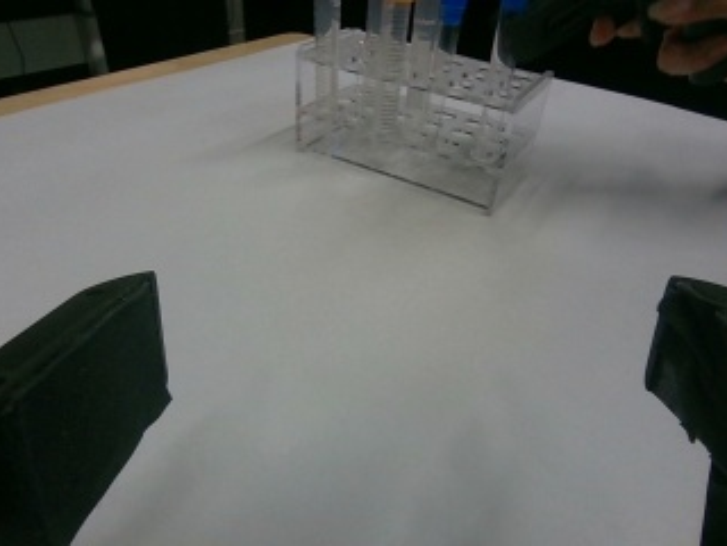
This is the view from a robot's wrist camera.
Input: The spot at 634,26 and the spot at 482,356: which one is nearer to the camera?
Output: spot at 482,356
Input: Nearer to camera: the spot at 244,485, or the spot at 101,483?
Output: spot at 101,483
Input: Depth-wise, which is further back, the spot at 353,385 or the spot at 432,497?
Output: spot at 353,385
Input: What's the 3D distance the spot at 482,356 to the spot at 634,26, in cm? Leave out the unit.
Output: 21.0
